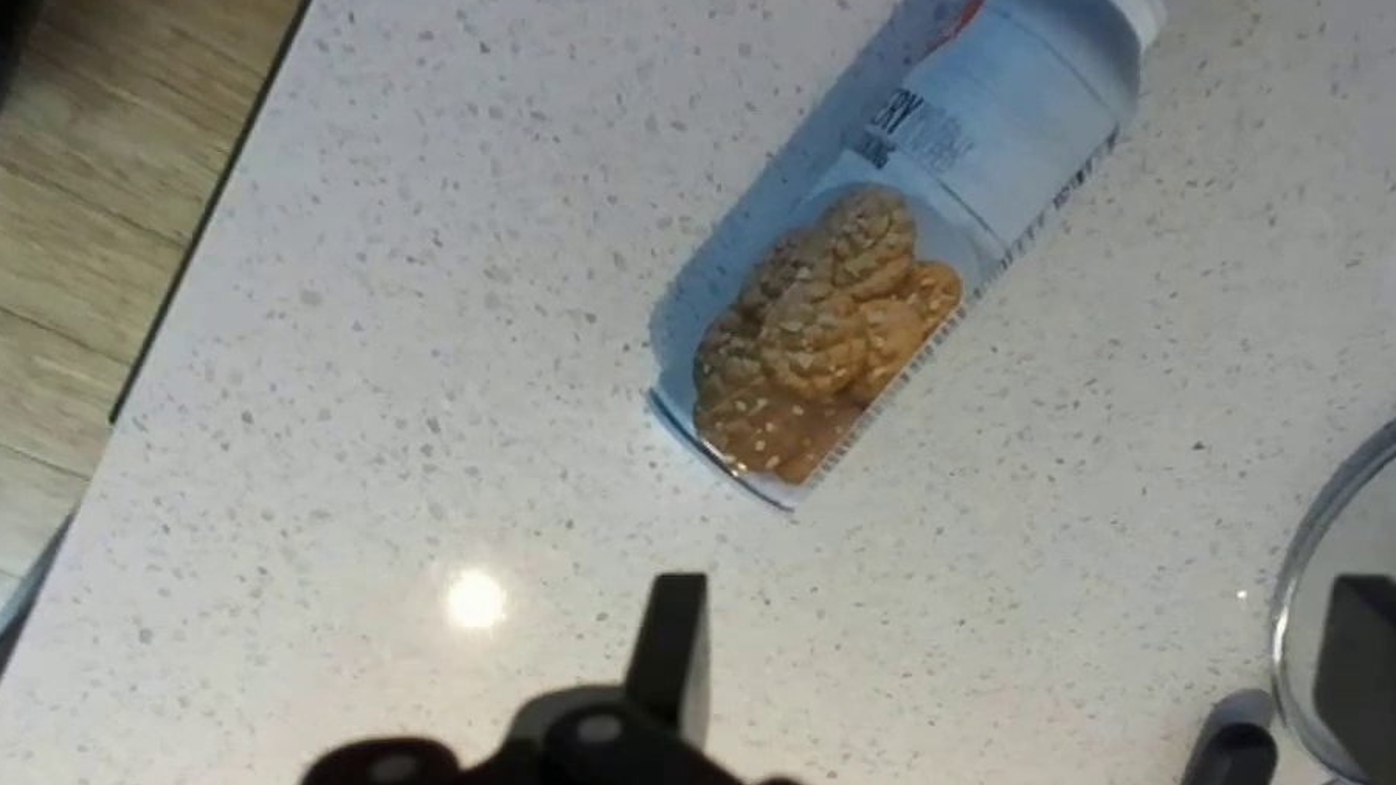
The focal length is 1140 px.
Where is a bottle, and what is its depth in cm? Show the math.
Position in the image: (1005, 115)
Edge pixels: (863, 128), (1013, 258)
Apparent span = sqrt((1013 - 863)^2 + (258 - 128)^2) = 198 px
Physical span ≈ 5.4 cm
Depth = focal length * physical span / apparent span = 1140 * 5.4 / 198 = 31.1 cm
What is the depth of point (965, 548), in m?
0.404
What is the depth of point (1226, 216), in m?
0.378
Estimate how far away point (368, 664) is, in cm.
37.5
